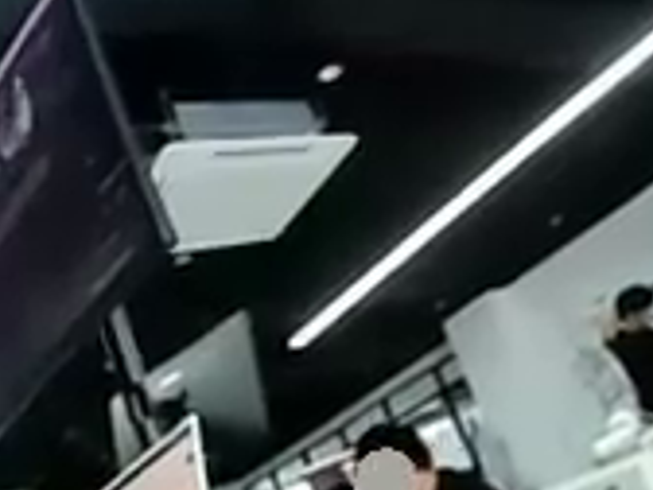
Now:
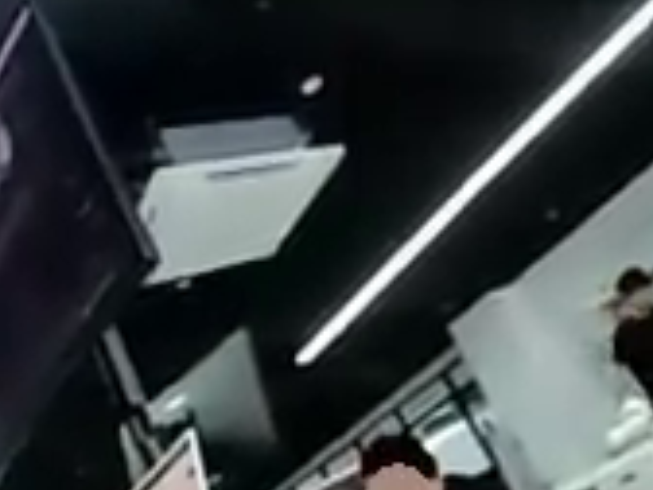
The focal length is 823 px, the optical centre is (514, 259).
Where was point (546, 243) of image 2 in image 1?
[546, 248]
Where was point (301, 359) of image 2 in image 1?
[294, 344]
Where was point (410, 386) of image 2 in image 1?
[399, 379]
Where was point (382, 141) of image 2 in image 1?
[394, 134]
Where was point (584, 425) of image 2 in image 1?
[571, 432]
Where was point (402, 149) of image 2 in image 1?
[413, 144]
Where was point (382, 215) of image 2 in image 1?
[387, 208]
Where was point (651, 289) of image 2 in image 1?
[651, 306]
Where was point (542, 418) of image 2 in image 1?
[528, 421]
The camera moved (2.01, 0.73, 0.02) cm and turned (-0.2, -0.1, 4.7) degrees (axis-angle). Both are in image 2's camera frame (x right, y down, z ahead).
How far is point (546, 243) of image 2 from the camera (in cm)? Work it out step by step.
Match in image 1: (546, 248)
Lens distortion: small
Corrected for the turn = (546, 248) rotated by (0.2, 0.1, -4.7) degrees = (546, 242)
Disparity in y = 242 - 243 = -1 px, too small to triangulate
Estimated depth ≈ 571.3 cm
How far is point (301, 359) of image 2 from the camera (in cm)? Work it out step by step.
Match in image 1: (294, 344)
Lens distortion: too large to triangulate
Estimated depth ≈ 532.5 cm
